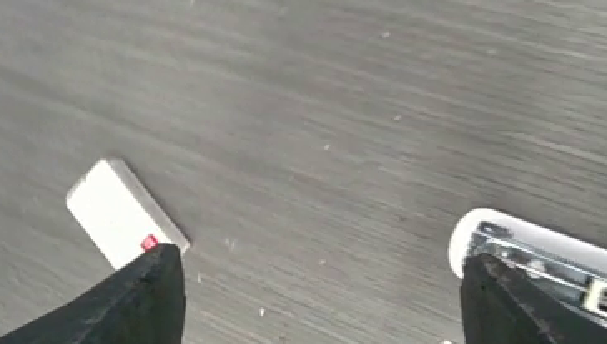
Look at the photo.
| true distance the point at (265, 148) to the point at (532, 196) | 116 millimeters |
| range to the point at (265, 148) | 319 millimeters |
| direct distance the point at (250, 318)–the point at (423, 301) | 79 millimeters |
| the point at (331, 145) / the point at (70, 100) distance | 141 millimeters |
